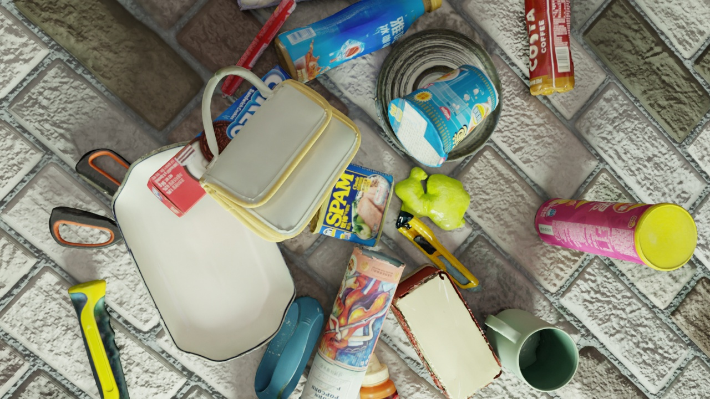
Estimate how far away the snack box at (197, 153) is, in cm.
59.9
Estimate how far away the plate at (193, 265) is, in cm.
61.7
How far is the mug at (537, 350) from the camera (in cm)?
67.3
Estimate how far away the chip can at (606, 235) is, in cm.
63.0
